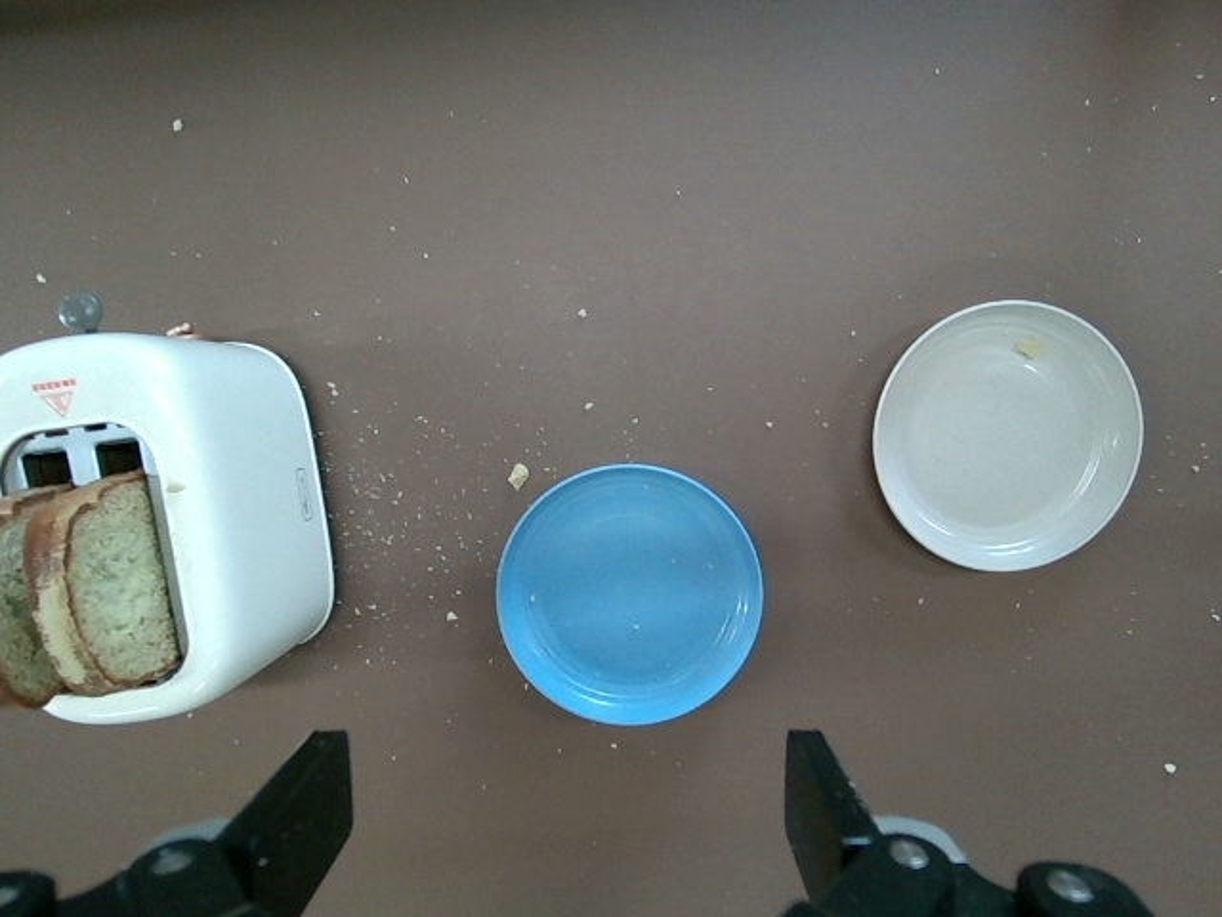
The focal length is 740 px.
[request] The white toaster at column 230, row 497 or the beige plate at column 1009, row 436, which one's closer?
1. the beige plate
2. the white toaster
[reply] 2
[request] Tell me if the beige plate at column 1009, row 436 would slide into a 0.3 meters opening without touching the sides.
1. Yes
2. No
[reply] 1
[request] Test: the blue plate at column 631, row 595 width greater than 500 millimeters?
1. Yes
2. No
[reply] 2
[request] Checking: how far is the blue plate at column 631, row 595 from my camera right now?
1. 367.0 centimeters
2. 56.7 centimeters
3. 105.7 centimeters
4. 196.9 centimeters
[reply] 2
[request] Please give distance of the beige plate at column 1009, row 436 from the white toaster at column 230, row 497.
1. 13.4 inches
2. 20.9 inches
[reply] 2
